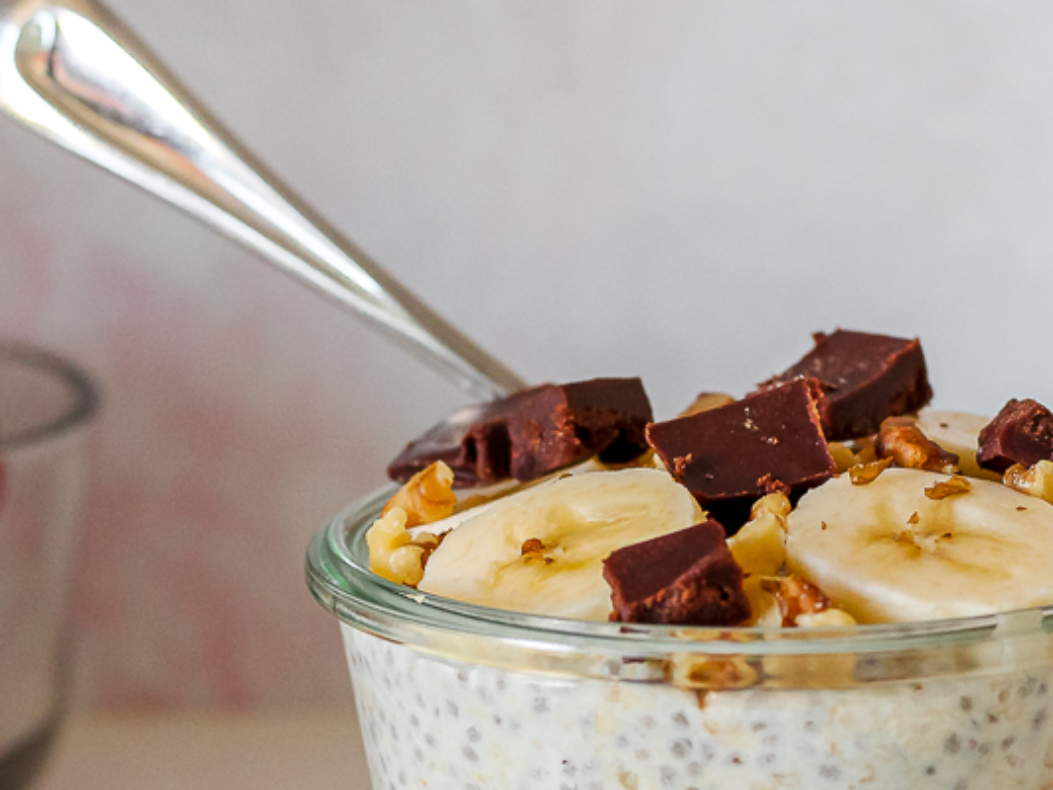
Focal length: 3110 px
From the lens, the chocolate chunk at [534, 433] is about 37.3 centimetres away.
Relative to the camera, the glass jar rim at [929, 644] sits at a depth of 32.4 centimetres.
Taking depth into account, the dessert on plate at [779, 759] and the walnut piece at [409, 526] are 6.5 centimetres apart.
